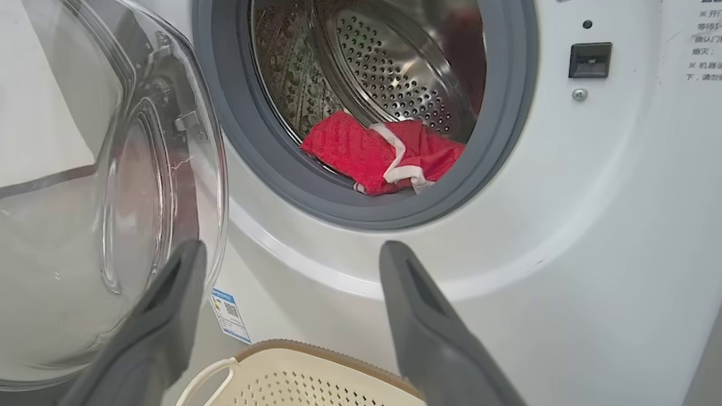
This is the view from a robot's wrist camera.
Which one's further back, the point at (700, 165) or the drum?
The drum
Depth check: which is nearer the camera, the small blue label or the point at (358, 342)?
The point at (358, 342)
